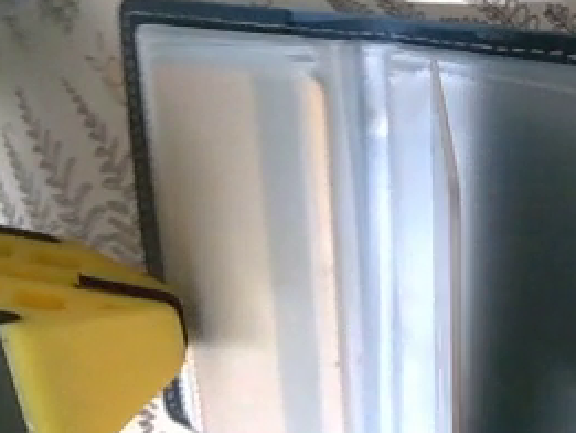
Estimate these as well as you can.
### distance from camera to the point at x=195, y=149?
In camera coordinates, the point at x=195, y=149 has a depth of 183 mm.

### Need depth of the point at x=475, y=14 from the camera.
The distance between the camera and the point at x=475, y=14 comes out to 132 mm.

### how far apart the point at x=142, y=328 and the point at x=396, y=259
The point at x=142, y=328 and the point at x=396, y=259 sit about 64 mm from each other.

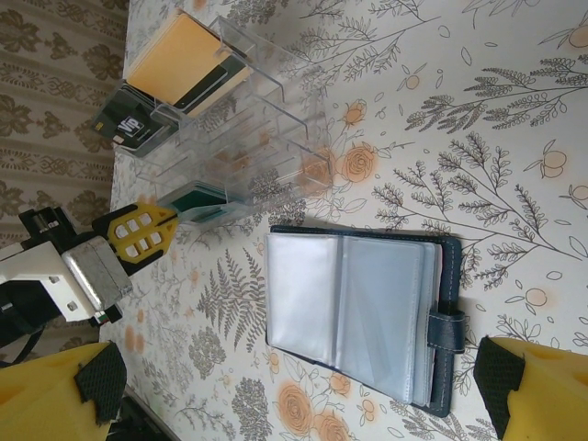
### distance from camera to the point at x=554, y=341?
In camera coordinates, the point at x=554, y=341 has a depth of 172 mm.

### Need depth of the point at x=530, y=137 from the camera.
The distance between the camera and the point at x=530, y=137 comes out to 185 mm.

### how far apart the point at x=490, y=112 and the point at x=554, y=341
The point at x=490, y=112 and the point at x=554, y=341 sit about 124 mm from each other.

